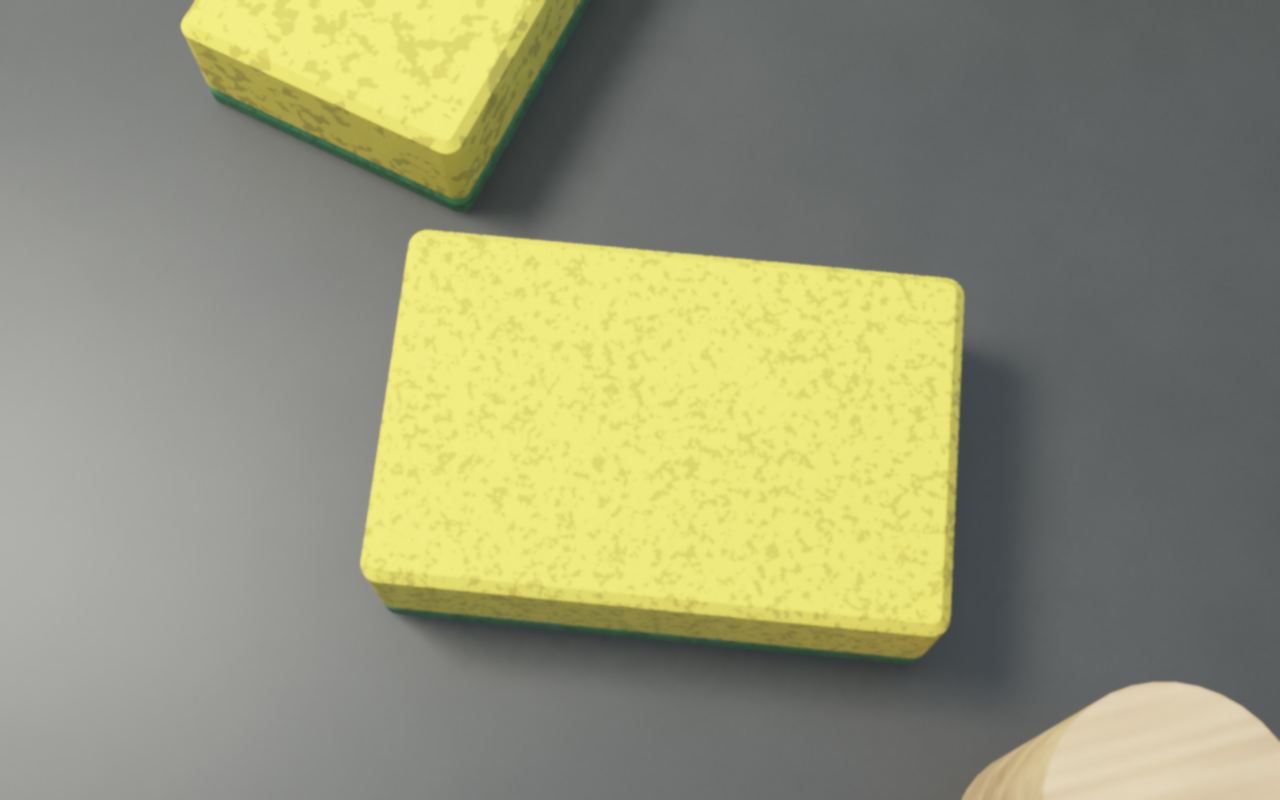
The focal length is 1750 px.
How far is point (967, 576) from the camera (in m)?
0.362
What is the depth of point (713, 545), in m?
0.329
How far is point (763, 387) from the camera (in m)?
0.339
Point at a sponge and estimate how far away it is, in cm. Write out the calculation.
Location: (669, 448)
Opposite edges: (383, 419), (955, 474)
Apparent span = √((955 − 383)² + (474 − 419)²) = 575 px
Real span ≈ 11.0 cm
Depth = focal length × real span ÷ apparent span = 1750 × 11.0 ÷ 575 = 33.5 cm
